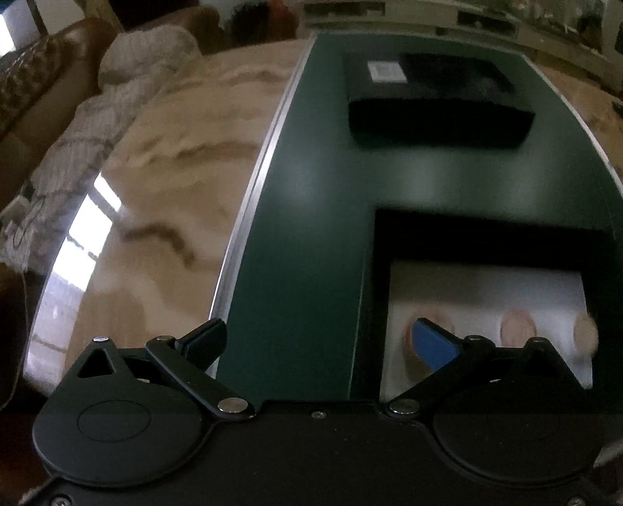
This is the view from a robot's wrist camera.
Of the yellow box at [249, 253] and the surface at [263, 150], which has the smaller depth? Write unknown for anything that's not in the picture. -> unknown
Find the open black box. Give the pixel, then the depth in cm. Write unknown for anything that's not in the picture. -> [486, 233], 21.0 cm
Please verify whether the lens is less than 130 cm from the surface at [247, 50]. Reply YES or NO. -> YES
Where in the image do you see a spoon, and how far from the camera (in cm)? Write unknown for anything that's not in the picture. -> unknown
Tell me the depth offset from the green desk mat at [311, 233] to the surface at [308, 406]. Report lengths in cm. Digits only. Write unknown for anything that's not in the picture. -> -22.0
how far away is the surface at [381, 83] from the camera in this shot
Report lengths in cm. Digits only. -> 32.5
